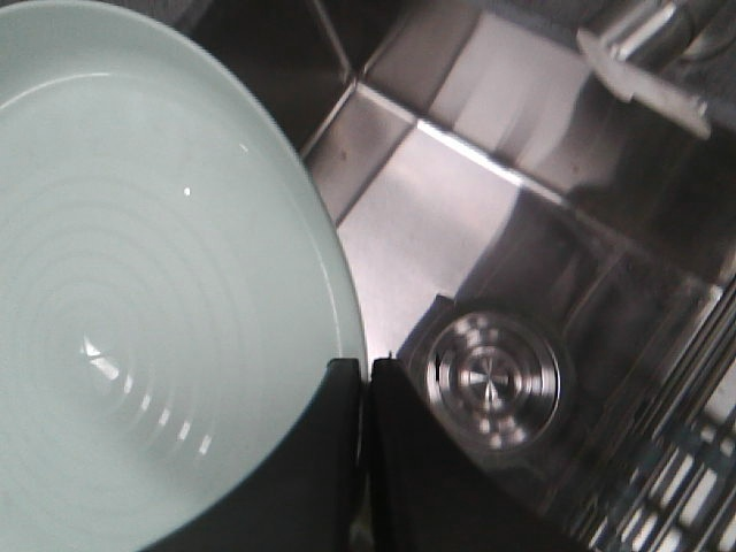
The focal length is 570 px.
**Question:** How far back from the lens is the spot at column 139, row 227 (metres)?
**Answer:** 0.153

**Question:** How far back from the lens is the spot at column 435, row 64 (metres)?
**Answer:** 0.475

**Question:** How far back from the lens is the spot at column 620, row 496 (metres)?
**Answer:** 0.340

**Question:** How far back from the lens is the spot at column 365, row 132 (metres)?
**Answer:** 0.577

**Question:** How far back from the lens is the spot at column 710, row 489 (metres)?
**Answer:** 0.300

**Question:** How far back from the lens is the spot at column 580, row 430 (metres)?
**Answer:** 0.450

